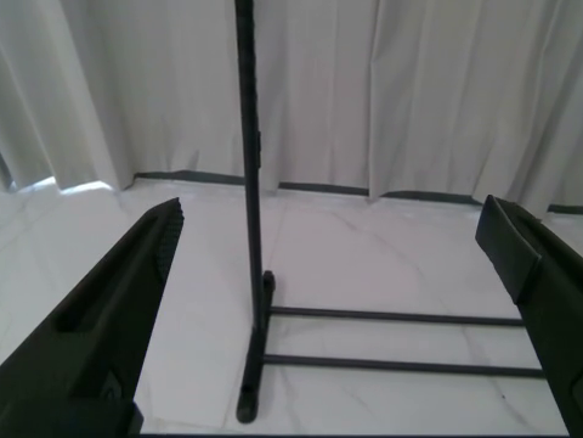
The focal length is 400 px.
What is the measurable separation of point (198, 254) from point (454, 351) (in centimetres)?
72.8

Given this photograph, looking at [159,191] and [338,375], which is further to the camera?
[159,191]

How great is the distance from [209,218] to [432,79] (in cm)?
84.0

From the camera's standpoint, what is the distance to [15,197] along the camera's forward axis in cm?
138.2

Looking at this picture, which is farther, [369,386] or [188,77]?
[188,77]

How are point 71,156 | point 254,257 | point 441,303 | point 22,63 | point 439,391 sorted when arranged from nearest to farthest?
1. point 254,257
2. point 439,391
3. point 441,303
4. point 22,63
5. point 71,156

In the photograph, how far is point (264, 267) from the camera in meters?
1.12

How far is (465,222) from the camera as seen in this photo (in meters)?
1.31

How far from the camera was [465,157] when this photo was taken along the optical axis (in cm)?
133.6

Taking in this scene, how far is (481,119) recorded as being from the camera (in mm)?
1265

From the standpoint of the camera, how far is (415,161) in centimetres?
136.7

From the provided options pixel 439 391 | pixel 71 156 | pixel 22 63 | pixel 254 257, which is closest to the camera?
pixel 254 257

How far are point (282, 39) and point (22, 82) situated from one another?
2.693ft

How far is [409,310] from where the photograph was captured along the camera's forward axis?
994 millimetres

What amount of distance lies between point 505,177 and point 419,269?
474mm

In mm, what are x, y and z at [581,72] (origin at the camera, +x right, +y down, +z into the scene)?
(817, -413, 1082)

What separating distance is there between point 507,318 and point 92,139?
1364mm

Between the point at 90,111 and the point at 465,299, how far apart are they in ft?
4.15

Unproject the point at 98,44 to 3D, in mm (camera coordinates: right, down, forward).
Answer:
(-596, -542, 1231)

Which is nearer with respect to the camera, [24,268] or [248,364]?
[248,364]

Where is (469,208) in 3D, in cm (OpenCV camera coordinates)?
(63.1, -3.6, 137.6)

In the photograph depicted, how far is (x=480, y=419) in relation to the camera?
0.76m

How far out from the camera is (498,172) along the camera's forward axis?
1.29 meters
